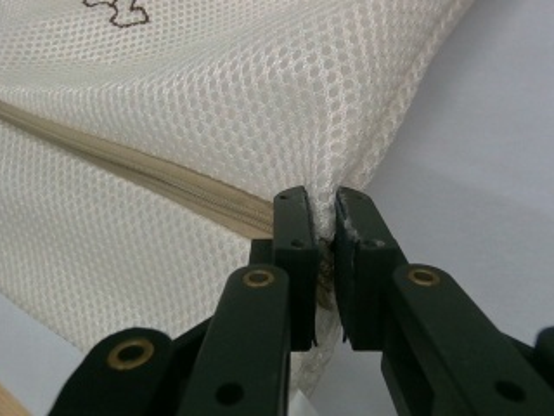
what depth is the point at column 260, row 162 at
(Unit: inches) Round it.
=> approximately 5 in
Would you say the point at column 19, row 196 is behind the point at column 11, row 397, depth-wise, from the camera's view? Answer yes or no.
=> no
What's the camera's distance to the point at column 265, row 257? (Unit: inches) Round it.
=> approximately 3 in
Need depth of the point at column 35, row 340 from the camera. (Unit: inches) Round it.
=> approximately 8 in
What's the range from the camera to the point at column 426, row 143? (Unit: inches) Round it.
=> approximately 6 in
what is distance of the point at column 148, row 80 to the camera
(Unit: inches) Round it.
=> approximately 6 in
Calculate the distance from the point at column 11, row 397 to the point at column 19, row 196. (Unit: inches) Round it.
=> approximately 5 in
